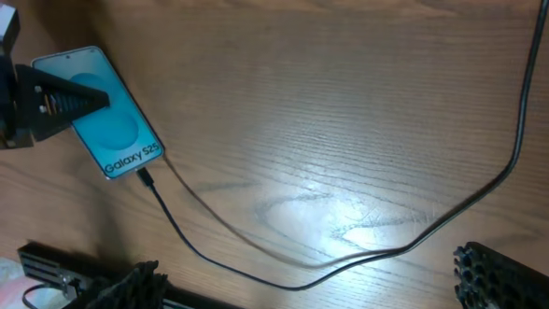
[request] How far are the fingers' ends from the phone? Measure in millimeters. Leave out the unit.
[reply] 328
